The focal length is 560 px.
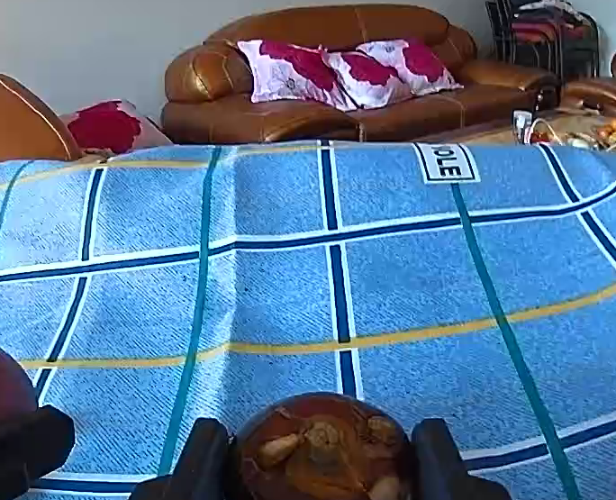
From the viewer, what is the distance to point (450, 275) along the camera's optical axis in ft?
0.95

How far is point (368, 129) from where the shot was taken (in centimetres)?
229.9

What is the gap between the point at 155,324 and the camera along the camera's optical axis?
291mm

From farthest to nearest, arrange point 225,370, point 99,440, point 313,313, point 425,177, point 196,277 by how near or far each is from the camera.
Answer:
point 425,177 → point 196,277 → point 313,313 → point 225,370 → point 99,440

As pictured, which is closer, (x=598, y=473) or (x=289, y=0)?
(x=598, y=473)

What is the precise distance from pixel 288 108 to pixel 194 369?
6.698 feet

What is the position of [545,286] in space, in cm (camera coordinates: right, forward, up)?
(12.5, 27.2, -1.8)

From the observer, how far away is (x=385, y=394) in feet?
0.76

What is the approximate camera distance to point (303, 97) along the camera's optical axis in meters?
2.31

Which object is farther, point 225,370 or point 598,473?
point 225,370

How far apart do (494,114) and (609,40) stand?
5.158ft

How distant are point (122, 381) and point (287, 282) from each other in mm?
104

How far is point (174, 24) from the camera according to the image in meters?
2.59

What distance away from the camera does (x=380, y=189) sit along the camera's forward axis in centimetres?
33.7

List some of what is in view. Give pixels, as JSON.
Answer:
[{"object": "dark brown water chestnut", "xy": [321, 495]}]

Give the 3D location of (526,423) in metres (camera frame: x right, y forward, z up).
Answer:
(0.089, 0.205, -0.070)

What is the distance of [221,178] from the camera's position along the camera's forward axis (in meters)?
0.35

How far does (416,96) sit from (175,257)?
2543 millimetres
